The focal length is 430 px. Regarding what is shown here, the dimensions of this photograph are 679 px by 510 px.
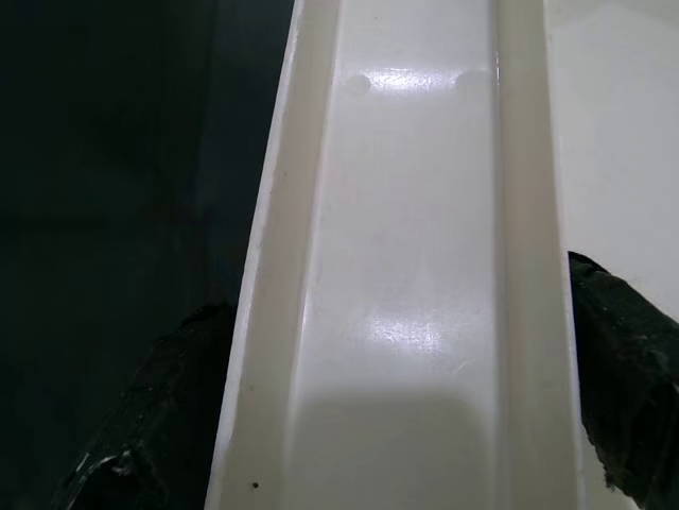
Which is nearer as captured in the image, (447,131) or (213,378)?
(213,378)

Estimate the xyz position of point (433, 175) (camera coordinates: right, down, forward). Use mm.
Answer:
(24, -19, 107)

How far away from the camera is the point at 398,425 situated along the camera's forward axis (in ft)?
0.29

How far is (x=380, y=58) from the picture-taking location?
12.2 cm

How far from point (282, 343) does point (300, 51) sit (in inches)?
2.64

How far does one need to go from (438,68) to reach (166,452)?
0.11 meters

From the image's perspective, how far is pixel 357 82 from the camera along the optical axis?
4.71 inches

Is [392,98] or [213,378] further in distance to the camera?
[392,98]

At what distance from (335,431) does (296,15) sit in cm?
9.4

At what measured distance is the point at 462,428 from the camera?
0.09 metres

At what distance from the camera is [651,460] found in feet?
0.21

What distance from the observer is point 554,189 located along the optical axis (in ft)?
0.27

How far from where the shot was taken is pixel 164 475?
6.3 cm

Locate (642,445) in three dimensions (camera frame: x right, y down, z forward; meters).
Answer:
(0.047, 0.030, 0.066)

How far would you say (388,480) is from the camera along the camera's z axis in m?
0.08

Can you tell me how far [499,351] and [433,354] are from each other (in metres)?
0.01

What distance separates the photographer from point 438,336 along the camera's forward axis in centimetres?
9.3

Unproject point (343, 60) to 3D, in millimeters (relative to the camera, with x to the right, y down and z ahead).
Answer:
(1, -55, 123)

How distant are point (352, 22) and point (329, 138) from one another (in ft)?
0.14

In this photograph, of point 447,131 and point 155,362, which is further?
point 447,131

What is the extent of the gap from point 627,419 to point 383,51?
10.6 centimetres
